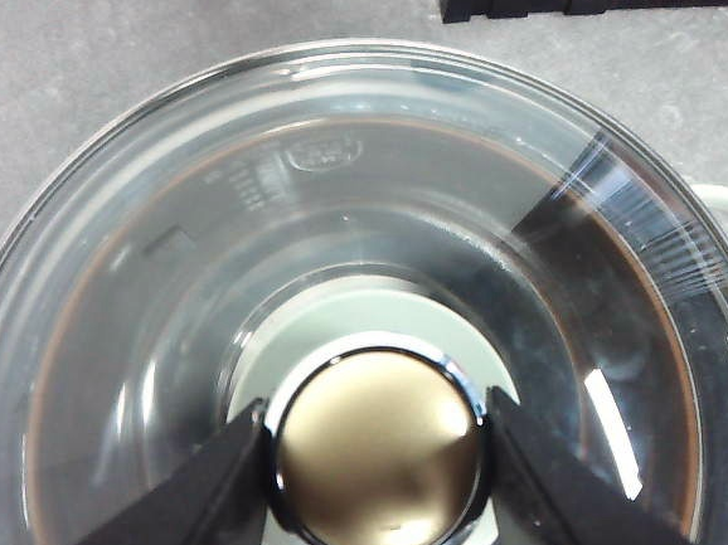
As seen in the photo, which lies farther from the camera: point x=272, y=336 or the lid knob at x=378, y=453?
point x=272, y=336

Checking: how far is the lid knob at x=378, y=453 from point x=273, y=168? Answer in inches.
4 inches

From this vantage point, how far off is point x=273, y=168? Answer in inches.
7 inches

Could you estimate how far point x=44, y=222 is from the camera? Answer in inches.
7 inches

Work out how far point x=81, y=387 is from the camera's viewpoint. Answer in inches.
7 inches

